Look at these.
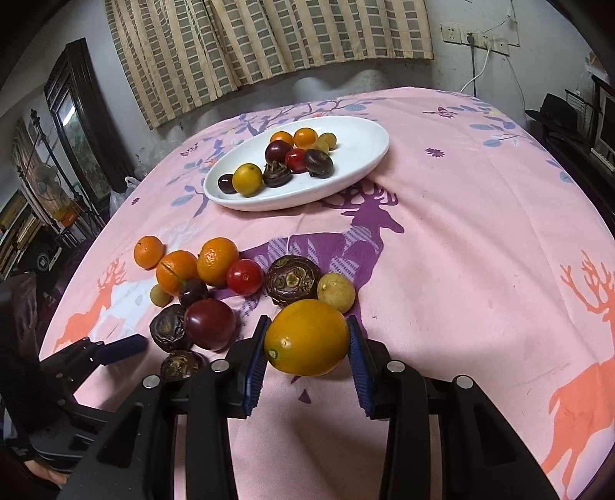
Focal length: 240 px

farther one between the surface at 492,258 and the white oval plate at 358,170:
white oval plate at 358,170
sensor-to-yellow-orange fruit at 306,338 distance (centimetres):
9.2
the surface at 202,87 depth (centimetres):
73.3
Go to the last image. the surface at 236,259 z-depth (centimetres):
19.1
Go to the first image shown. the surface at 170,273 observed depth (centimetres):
18.5
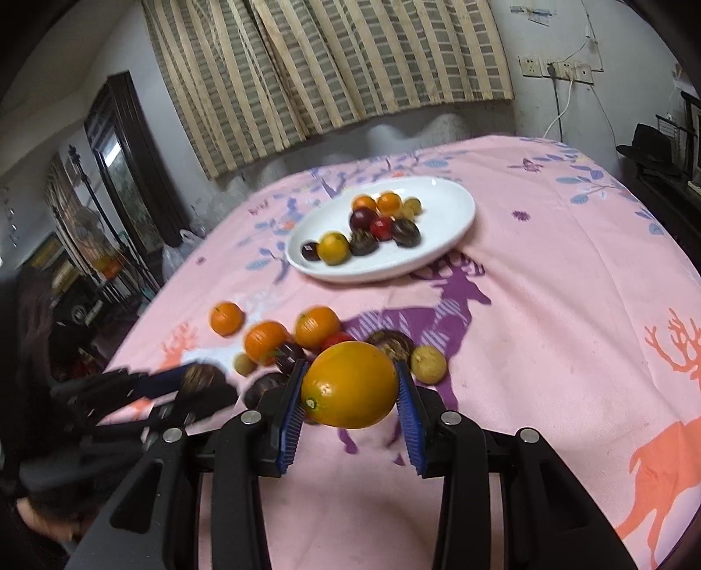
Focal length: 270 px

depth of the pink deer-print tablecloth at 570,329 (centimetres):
15.5
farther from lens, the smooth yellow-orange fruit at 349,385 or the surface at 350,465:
surface at 350,465
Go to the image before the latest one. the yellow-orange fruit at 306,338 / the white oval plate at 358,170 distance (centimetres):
17.4
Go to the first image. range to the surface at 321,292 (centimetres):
15.3
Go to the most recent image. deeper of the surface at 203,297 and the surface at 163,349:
surface at 203,297
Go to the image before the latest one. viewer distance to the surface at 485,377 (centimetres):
10.0
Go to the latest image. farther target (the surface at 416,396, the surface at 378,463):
surface at 378,463
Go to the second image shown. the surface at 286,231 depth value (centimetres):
47.5
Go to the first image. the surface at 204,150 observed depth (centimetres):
49.3
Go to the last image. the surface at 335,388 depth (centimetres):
9.1
